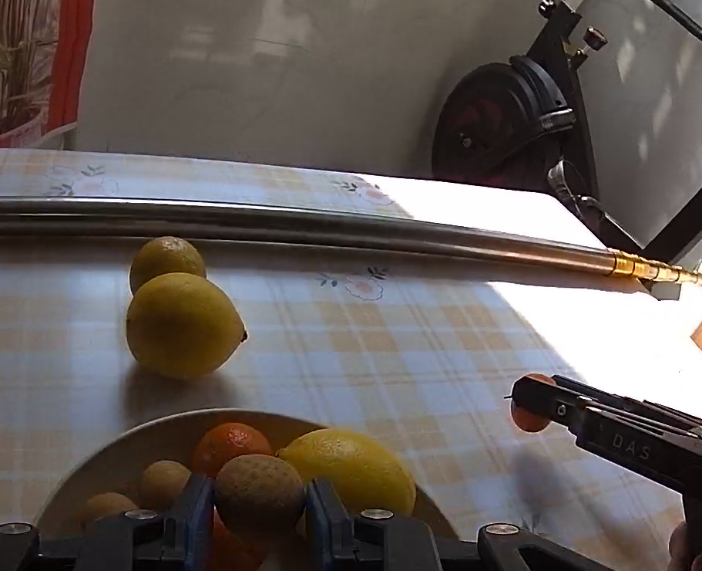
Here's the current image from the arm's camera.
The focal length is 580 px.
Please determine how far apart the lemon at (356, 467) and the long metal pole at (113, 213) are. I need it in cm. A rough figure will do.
I'd say 25 cm.
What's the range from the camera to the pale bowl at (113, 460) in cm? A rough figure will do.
Somewhere near 22 cm.
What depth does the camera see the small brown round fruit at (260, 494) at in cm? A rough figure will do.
Looks like 13 cm.
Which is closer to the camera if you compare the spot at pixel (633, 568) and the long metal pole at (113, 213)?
Looks like the spot at pixel (633, 568).
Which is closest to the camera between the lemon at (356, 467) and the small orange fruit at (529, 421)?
The lemon sits closer.
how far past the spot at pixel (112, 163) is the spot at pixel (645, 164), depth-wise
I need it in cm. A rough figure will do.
The spot at pixel (645, 164) sits 84 cm further back.
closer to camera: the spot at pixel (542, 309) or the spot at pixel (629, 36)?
The spot at pixel (542, 309) is in front.
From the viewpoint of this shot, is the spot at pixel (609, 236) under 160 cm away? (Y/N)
Y
